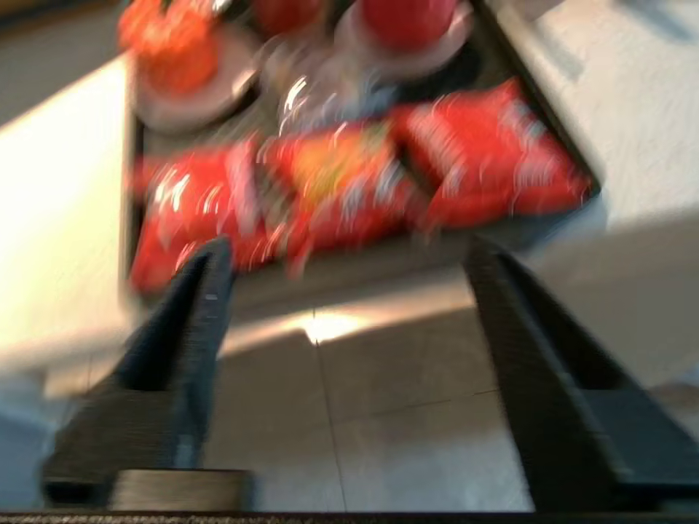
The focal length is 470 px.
**Find the distance between the spot at (553,137) and the camera. Use mm.**
334 mm

**How far does the spot at (313,402) lie from the point of view of this shot? Use mm.**
1099 mm

**Which one's further back, the spot at (544,133) or the spot at (364,499)?**
the spot at (364,499)

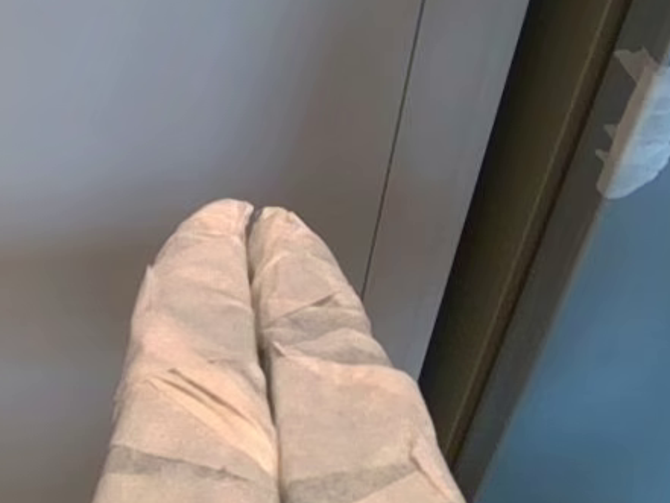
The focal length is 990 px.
**Find the distance between the spot at (49,319) and the camera. Use mm.**
687 mm

**How far does the spot at (582,468) lie from the point of view of this shot? Use mm.**
903 mm

**Which one's further back, the spot at (456,421) or the spot at (499,69)?**
the spot at (456,421)

